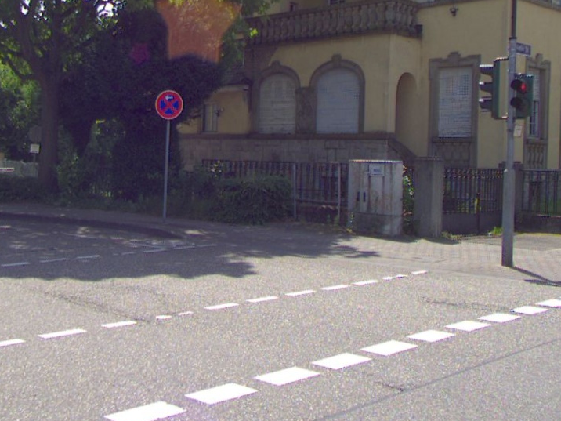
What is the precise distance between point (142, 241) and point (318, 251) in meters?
3.33

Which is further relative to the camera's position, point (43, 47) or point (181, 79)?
point (43, 47)

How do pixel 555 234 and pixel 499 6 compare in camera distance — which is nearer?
pixel 555 234

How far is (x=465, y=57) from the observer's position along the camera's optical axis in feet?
80.5

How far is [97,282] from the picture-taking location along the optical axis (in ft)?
32.0

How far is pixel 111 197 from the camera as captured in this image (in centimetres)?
2056

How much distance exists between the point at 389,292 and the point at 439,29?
15883mm

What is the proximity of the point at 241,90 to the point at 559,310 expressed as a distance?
19286 mm

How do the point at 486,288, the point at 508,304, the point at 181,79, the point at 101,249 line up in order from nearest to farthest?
the point at 508,304, the point at 486,288, the point at 101,249, the point at 181,79

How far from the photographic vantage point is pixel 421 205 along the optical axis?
1626 cm

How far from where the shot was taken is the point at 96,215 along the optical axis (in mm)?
18193

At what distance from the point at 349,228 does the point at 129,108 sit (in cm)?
617

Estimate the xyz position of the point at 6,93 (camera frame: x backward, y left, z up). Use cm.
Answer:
(-4891, 1799, 736)

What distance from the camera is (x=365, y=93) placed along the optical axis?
78.7 feet

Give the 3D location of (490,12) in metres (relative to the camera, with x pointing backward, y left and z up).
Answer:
(-23.09, -5.78, 5.36)

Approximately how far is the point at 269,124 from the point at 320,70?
8.96ft

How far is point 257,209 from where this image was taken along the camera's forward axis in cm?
1740

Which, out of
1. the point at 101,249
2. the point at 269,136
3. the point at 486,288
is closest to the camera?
the point at 486,288

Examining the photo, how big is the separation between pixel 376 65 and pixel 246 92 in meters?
5.19

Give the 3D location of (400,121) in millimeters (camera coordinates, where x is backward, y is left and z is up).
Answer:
(-25088, -3598, 2671)

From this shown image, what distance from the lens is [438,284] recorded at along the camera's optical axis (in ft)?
35.1

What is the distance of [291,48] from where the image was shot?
1013 inches
